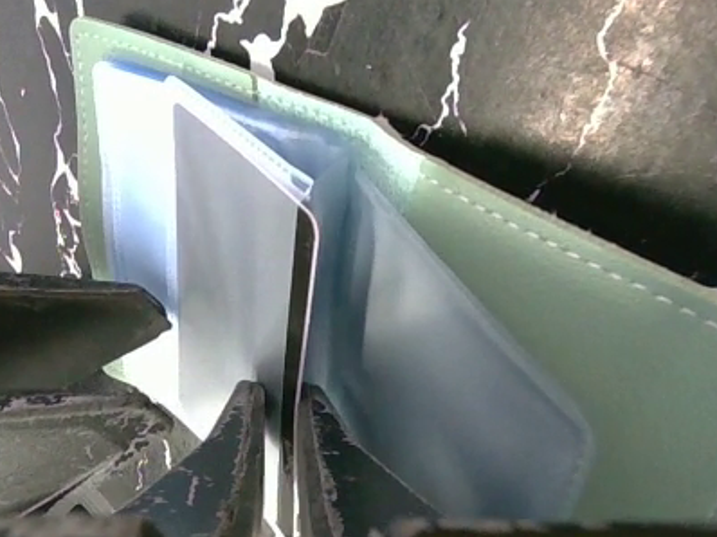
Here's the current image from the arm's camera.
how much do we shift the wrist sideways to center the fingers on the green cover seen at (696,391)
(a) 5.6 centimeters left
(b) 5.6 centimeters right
b

